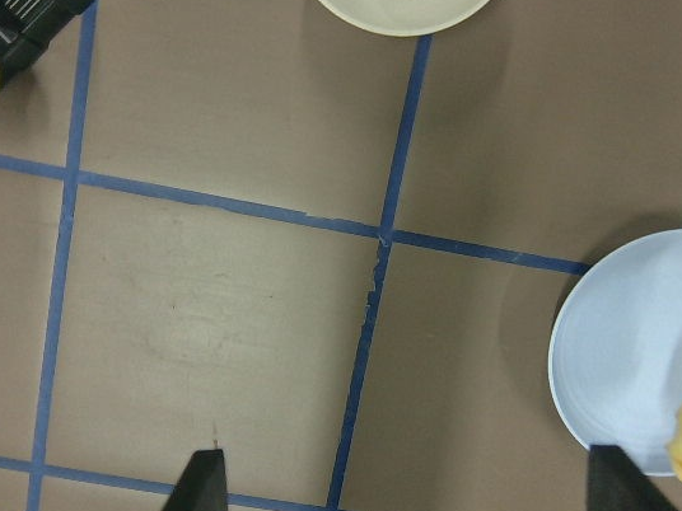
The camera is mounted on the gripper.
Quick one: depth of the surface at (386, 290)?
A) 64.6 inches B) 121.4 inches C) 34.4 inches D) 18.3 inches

D) 18.3 inches

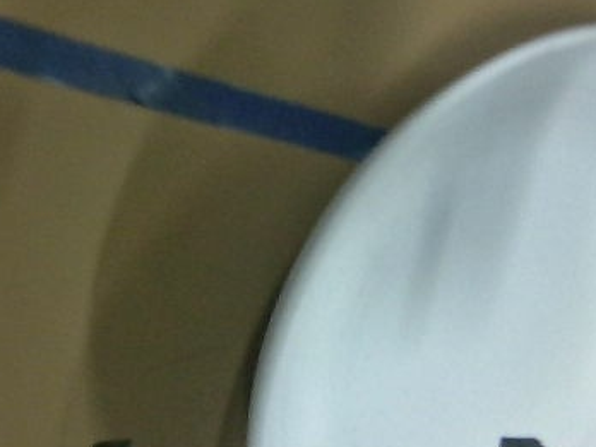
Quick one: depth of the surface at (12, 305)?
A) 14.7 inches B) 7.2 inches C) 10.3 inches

B) 7.2 inches

